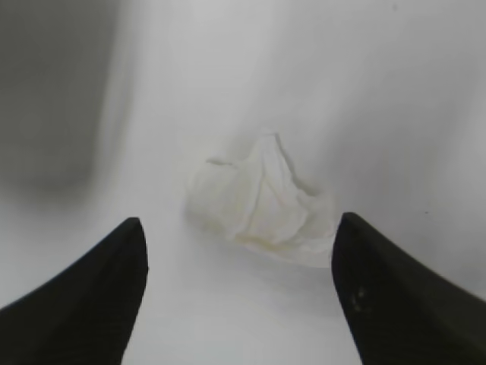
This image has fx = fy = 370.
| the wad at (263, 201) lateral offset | right 0.01m |
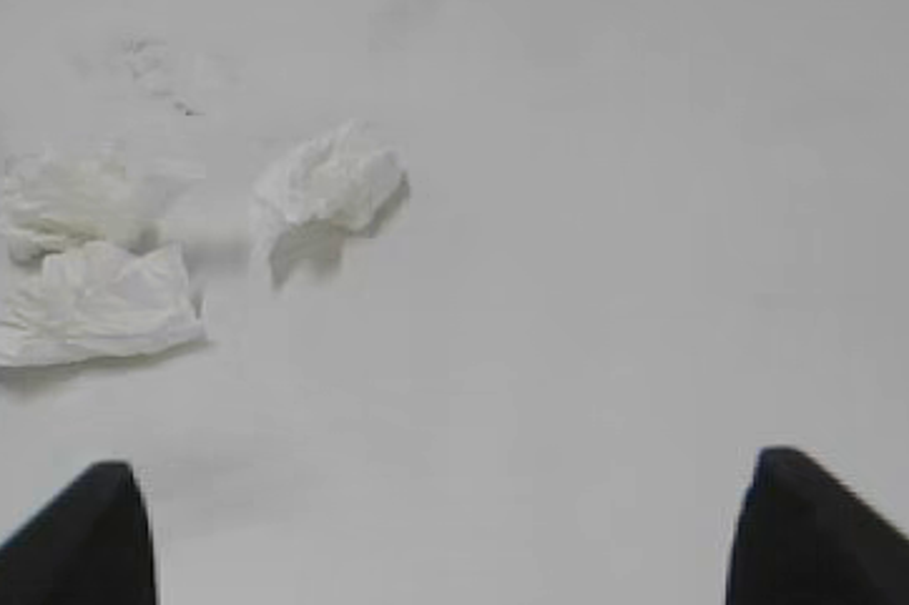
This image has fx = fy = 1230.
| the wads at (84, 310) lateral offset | left 0.11m |
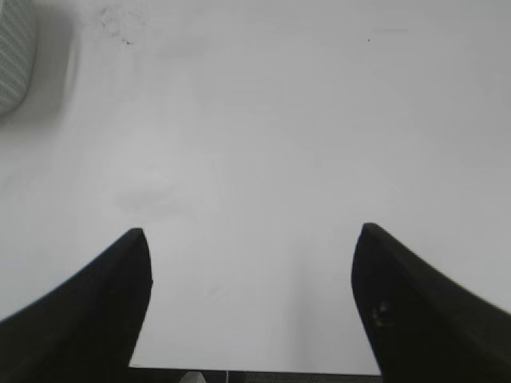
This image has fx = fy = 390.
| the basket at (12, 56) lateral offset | left 0.20m |
